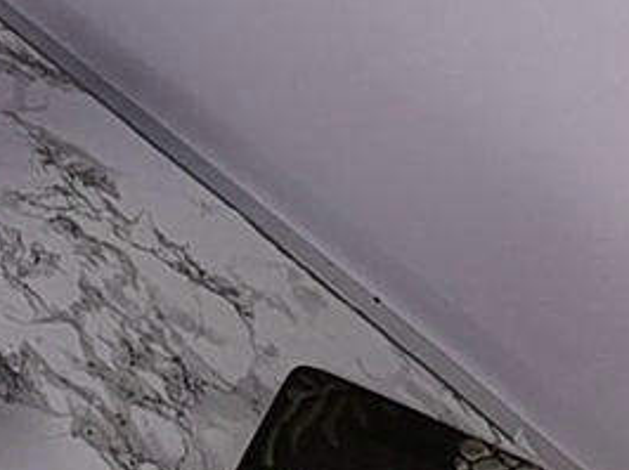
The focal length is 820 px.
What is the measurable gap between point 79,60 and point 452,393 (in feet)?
1.48

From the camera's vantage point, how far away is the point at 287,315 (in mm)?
572

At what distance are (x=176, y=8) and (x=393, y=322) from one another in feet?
0.99

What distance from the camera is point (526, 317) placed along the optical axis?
547 millimetres

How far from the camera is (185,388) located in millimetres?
503

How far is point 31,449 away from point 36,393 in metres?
0.04

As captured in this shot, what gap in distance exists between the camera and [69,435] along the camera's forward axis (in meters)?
0.45

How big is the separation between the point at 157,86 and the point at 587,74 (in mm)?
379

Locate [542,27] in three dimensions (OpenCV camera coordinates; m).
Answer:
(0.135, -0.122, 0.457)

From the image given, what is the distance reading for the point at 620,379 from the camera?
1.692 feet

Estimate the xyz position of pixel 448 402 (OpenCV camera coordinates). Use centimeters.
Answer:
(9.4, 11.7, 55.9)

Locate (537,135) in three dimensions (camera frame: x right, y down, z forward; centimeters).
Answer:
(13.8, -6.1, 48.8)

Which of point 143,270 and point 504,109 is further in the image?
point 143,270

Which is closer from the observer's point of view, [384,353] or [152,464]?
[152,464]

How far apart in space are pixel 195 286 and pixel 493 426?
0.23 meters

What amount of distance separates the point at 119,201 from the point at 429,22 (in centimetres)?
26.7

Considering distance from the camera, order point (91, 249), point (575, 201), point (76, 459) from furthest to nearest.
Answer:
point (91, 249)
point (575, 201)
point (76, 459)

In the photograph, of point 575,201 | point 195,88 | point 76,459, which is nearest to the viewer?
point 76,459

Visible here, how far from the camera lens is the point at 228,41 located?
619 millimetres

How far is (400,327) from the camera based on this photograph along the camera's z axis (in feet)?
1.98

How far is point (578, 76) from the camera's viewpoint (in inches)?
17.96

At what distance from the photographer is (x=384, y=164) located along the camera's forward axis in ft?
1.88

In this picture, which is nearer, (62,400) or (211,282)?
(62,400)
